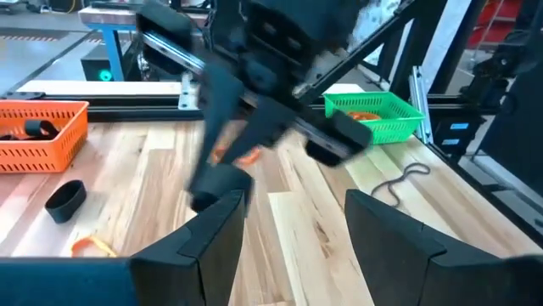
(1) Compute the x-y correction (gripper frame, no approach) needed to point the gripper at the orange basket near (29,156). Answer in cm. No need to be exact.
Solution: left 31 centimetres and down 6 centimetres
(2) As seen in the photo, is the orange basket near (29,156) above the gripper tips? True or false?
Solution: true
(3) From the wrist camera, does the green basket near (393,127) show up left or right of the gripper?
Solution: right
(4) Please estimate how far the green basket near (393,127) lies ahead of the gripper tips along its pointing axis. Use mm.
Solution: 365 millimetres
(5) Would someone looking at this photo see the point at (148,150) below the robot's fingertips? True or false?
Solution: false
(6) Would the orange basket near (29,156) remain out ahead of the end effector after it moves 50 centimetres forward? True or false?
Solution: false
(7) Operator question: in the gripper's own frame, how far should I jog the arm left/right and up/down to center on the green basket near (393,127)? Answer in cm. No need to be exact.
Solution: right 20 centimetres and down 6 centimetres
